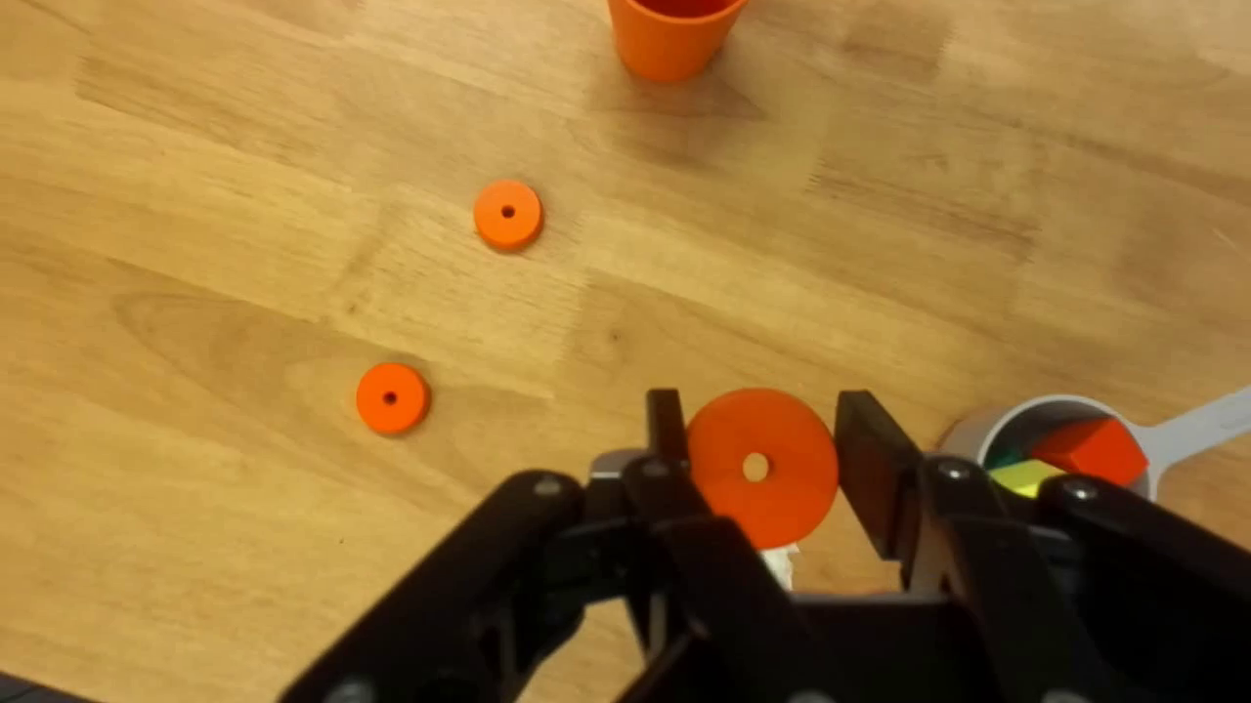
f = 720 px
Query: Copying the photo's arrangement of the orange cup at pixel [670, 32] and the round orange disc at pixel [393, 393] onto a shelf, which side would the orange cup at pixel [670, 32] occupy, right or left?
Result: right
Query: Moving rightward in the image from the round orange disc at pixel [393, 393], is the gripper heading away from or toward the orange cup at pixel [670, 32]?
Result: toward
